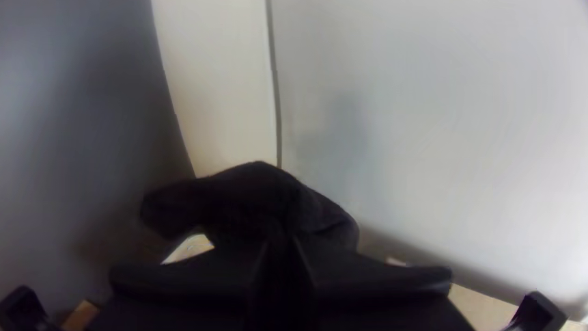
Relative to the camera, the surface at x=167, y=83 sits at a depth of 31.7 inches.
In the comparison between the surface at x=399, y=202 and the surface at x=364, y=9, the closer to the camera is the surface at x=364, y=9.
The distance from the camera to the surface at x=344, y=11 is 13.4 inches.
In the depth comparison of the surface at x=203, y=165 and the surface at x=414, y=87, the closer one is the surface at x=414, y=87.
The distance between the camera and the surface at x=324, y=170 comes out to 23.2 inches.
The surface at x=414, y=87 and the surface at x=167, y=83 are 34.0 inches apart.
